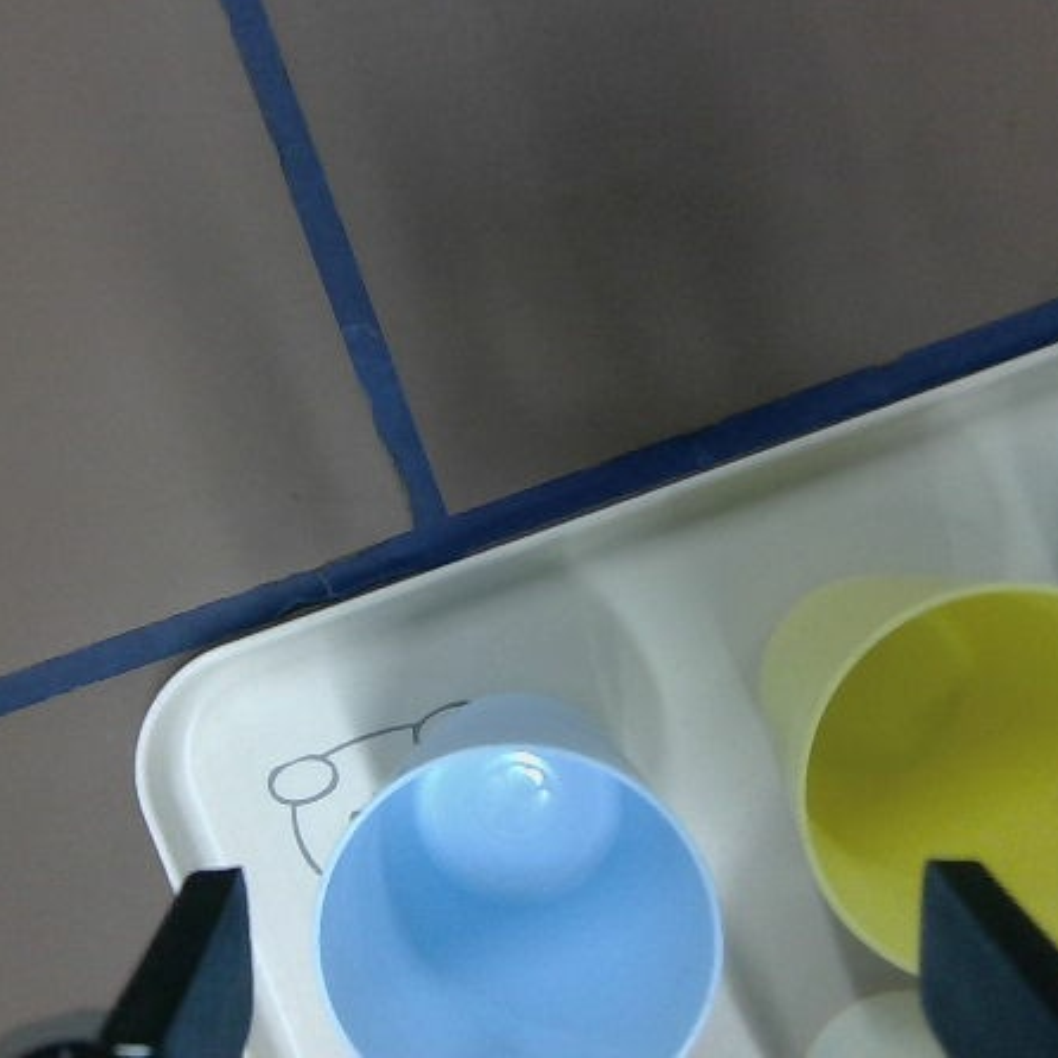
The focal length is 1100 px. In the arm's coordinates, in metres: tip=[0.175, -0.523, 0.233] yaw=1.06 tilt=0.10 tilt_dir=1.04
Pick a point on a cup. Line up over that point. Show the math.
Cup: pixel (520, 904)
Spot straight below the gripper: (490, 648)
Offset right in the image: about 0.004 m
Offset up in the image: about -0.063 m
Image right, in the arm's axes = (cos(yaw), sin(yaw)) = (cos(1.06), sin(1.06)) = (0.489, 0.872)
Image up, in the arm's axes = (-sin(yaw), cos(yaw)) = (-0.872, 0.489)
Move = offset right * image right + offset up * image up = 0.004 * (0.489, 0.872) + (-0.063) * (-0.872, 0.489) = (0.057, -0.027) m
Target = tip + move = (0.175, -0.523) + (0.057, -0.027) = (0.232, -0.550) m
Distance to move = sqrt(0.057^2 + (-0.027)^2) = 0.063 m
Already lined up (within 0.02 m)? 0.063 >= 0.02, so no
